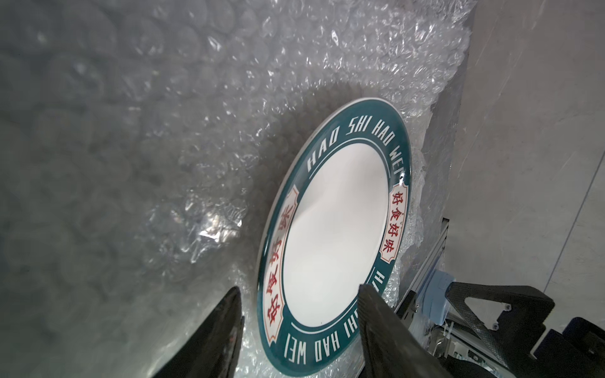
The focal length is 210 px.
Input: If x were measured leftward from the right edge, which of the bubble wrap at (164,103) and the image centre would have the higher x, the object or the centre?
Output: the object
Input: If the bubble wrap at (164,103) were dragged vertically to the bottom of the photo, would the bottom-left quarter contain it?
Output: yes
